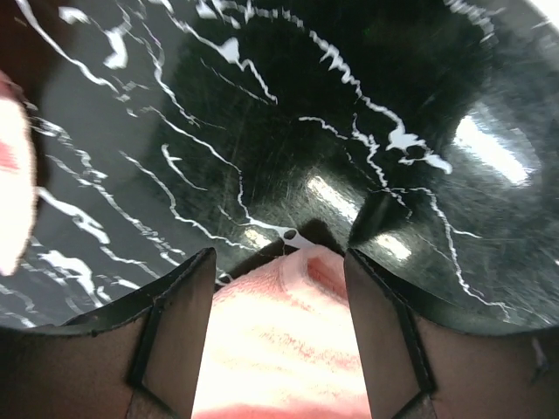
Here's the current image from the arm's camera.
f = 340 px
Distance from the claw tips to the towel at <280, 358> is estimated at 8 cm.
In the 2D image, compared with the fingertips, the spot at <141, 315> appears lower.
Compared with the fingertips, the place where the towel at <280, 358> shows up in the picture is lower.
